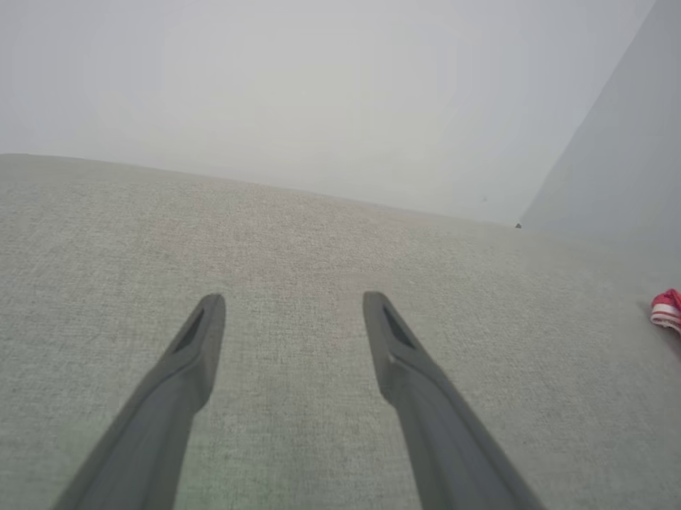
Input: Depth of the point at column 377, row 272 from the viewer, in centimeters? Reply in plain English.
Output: Relative to the camera, the point at column 377, row 272 sits at a depth of 27.5 cm.
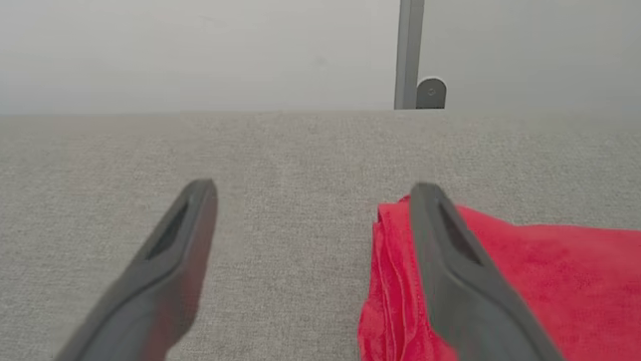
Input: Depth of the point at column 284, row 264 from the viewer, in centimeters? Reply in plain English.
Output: Relative to the camera, the point at column 284, row 264 sits at a depth of 30.3 cm.
